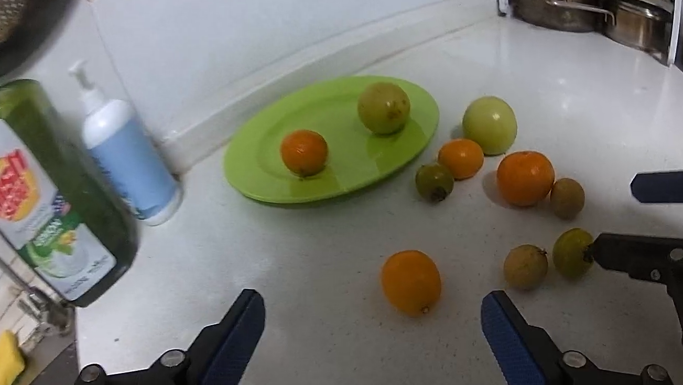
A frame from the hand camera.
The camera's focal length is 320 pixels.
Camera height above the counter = 6.8 in
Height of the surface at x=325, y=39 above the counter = 2.5 in
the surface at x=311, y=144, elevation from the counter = 1.4 in
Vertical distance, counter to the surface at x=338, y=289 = 0.0 in
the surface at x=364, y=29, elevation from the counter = 2.2 in
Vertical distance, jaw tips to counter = 2.3 in
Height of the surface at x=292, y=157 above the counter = 1.3 in
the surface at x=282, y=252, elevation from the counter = 0.0 in
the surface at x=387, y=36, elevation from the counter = 1.4 in
